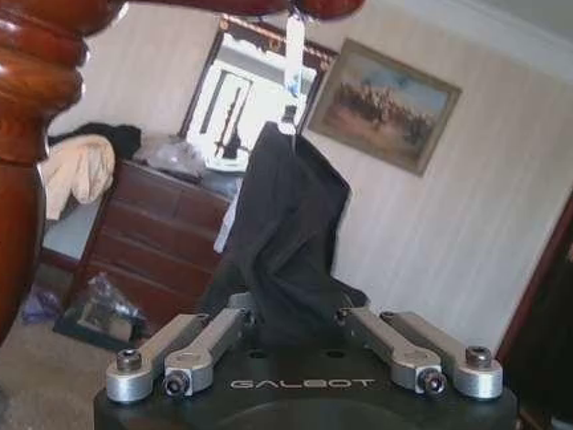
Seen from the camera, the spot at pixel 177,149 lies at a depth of 2.82 metres.
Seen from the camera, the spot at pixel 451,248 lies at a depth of 3.53 metres.
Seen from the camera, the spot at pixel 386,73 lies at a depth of 3.26 metres.
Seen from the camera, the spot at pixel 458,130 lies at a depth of 3.38 metres.
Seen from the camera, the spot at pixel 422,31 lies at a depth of 3.24 metres.
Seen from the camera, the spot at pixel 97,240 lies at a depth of 2.79 metres.
